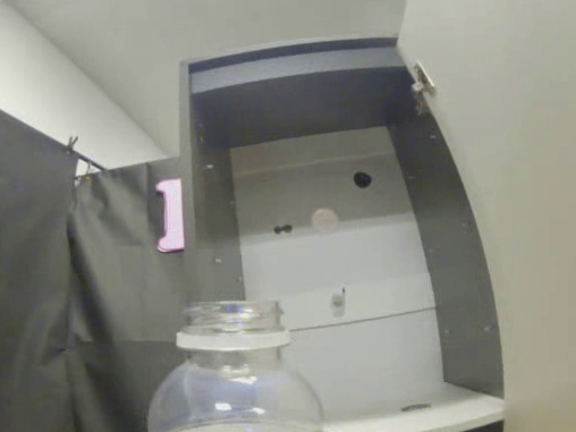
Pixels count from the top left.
Give me the range from the camera to the cabinet at column 333, row 246. Answer in inches. Round it.
The range from the camera to the cabinet at column 333, row 246 is 29 in.
Given 40 in, is the spot at column 446, row 129 nearer the camera than that? Reply YES or NO.
YES
How far from the spot at column 129, row 295 is the cabinet at column 333, row 246? Answer in inches. Round it.
The actual distance between the cabinet at column 333, row 246 and the spot at column 129, row 295 is close to 30 in.
